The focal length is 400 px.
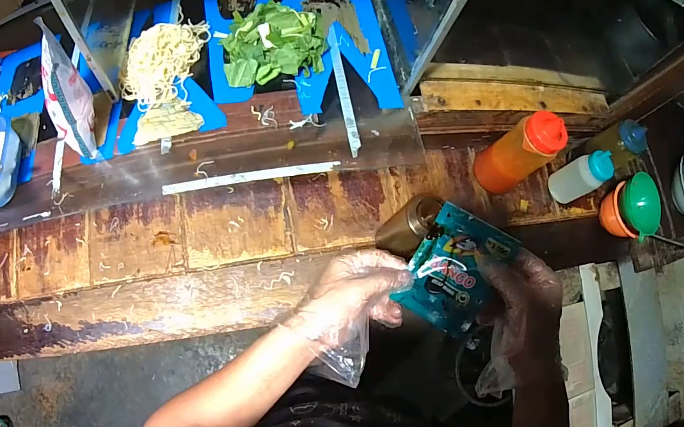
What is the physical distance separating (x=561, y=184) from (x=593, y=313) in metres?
0.544

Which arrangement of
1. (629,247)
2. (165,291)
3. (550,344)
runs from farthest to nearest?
(629,247) > (165,291) > (550,344)

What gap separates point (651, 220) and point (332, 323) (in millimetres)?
612

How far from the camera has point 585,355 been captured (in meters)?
0.873

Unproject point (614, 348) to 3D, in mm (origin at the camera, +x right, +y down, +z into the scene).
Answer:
(991, 456, 1122)

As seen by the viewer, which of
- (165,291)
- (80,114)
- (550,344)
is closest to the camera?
(550,344)

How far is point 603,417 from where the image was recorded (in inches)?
32.24

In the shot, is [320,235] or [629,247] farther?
[629,247]

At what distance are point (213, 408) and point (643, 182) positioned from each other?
0.759m

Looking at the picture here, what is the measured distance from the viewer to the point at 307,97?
468 millimetres

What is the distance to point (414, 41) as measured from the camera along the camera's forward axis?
0.518 m

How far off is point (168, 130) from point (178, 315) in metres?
0.250

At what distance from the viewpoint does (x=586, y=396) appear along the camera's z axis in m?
0.832

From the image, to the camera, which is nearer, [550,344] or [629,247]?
[550,344]

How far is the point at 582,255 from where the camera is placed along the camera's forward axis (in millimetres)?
646

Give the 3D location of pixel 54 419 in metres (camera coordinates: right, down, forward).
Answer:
(-1.144, 0.752, 1.085)

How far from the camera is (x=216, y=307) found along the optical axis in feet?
1.673

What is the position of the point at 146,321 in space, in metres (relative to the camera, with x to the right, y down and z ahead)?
(-0.274, 0.143, 0.489)

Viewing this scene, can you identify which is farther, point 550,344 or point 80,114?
point 80,114

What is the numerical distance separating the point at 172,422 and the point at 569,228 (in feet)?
2.248

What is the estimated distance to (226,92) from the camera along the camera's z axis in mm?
453

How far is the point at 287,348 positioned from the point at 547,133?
40.9 cm

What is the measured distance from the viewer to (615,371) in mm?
1128
